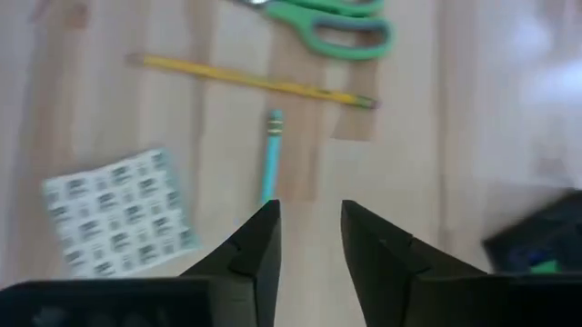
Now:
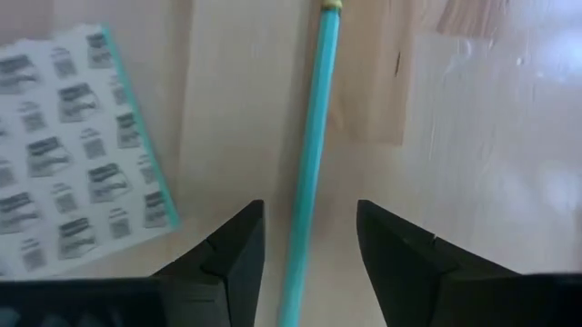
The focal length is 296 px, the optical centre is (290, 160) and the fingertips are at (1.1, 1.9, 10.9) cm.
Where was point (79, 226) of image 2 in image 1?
[149, 248]
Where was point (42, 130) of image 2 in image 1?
[132, 201]
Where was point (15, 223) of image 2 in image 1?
[120, 247]
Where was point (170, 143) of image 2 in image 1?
[193, 205]
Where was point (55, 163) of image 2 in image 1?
[138, 217]
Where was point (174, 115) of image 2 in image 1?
[195, 192]
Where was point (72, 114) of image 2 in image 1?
[146, 193]
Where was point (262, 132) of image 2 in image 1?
[238, 199]
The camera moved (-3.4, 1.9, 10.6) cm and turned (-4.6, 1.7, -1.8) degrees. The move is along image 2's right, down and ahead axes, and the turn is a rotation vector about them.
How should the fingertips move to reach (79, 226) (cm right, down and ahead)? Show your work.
Same point in image 1: (149, 248)
Lens distortion: small
Without the rotation = (149, 248) rotated by (4.6, -1.7, 1.8) degrees = (139, 219)
Disparity in x = 139 - 79 = 60 px
Pixels from centre = 139 - 290 = -151 px
Depth = (focal length * move right - pixels from centre * move ahead) / disparity = (296 * (-3.4) - (-151) * 10.6) / 60 = (-1006.4 - (-1600.6)) / 60 = 594.2 / 60 = 9.9 cm
Right of the camera = (x - centre x) * depth / focal length = (79 - 290) * 9.9 / 296 = -7.1 cm
Down from the camera = (y - centre y) * depth / focal length = (226 - 160) * 9.9 / 296 = 2.2 cm
Offset = (right, down, depth) - fingertips = (-7.1, 2.2, 9.9) - (1.1, 1.9, 10.9) = (-8.2, 0.3, -1.0) cm
Between the fingers? no
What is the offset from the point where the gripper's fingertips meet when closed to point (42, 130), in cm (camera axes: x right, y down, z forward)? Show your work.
Same point in image 1: (132, 201)
Lens distortion: small
Without the rotation = (132, 201) rotated by (4.6, -1.7, 1.8) degrees = (121, 172)
Disparity in x = 121 - 42 = 79 px
Pixels from centre = 121 - 290 = -169 px
Depth = (focal length * move right - pixels from centre * move ahead) / disparity = (296 * (-3.4) - (-169) * 10.6) / 79 = (-1006.4 - (-1791.4)) / 79 = 785 / 79 = 9.9 cm
Right of the camera = (x - centre x) * depth / focal length = (42 - 290) * 9.9 / 296 = -8.3 cm
Down from the camera = (y - centre y) * depth / focal length = (130 - 160) * 9.9 / 296 = -1.0 cm
Offset = (right, down, depth) - fingertips = (-8.3, -1.0, 9.9) - (1.1, 1.9, 10.9) = (-9.4, -2.9, -1.0) cm
Between the fingers? no
